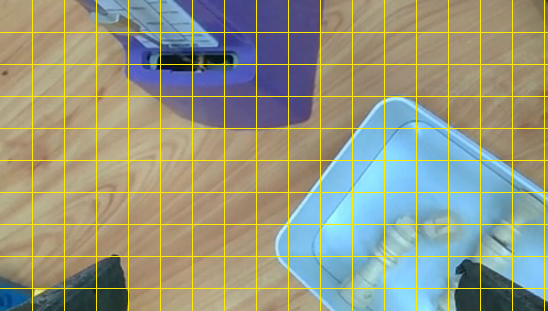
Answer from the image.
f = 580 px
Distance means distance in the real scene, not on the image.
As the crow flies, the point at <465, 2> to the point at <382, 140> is 89mm.
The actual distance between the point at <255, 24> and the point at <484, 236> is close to 158mm.
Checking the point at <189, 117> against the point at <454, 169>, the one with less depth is the point at <454, 169>.
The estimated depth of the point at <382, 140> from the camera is 311mm.
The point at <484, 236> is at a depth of 293mm.
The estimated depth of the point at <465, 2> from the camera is 321mm.
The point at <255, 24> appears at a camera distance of 289mm.
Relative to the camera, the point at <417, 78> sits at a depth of 324mm.
